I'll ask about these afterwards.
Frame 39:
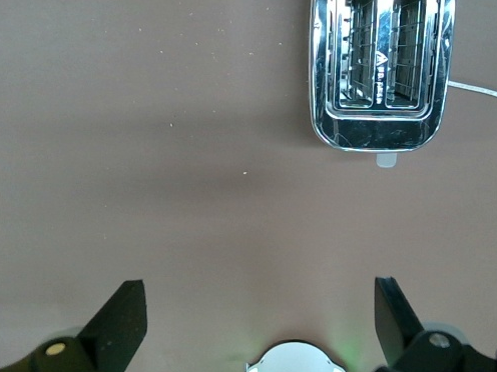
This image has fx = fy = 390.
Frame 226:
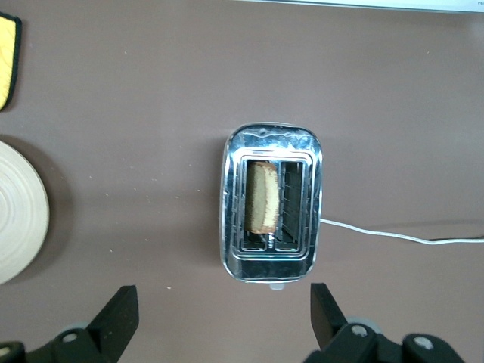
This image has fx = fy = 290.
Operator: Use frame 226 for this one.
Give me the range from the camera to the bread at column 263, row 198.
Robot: 432 millimeters
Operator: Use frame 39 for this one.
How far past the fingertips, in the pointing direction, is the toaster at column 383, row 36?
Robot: 268 millimeters
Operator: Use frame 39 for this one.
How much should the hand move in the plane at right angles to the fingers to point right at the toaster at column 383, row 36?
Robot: 117 millimeters right, 145 millimeters up
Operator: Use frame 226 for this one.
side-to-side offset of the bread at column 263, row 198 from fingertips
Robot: 42 millimeters right
